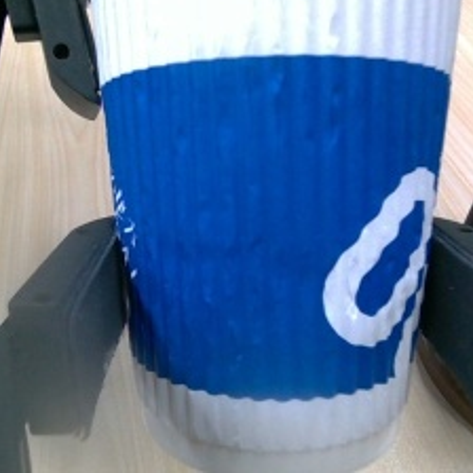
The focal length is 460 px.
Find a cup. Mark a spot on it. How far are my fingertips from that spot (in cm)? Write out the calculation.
Where the fingertips would meet: pixel (263, 245), depth ≈ 11.2 cm
Cup: pixel (275, 66), depth ≈ 6.0 cm
Forward = object depth − fingertip depth = 6.0 − 11.2 = -5.2 cm
Right of the fingertips ≈ -0.3 cm
Down from the fingertips ≈ -2.6 cm
Distance = √(forward² + right² + down²) = √((-5.2)² + (-0.3)² + (-2.6)²) = 5.8 cm
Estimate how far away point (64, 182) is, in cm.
29.1
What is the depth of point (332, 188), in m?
0.065
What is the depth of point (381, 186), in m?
0.067
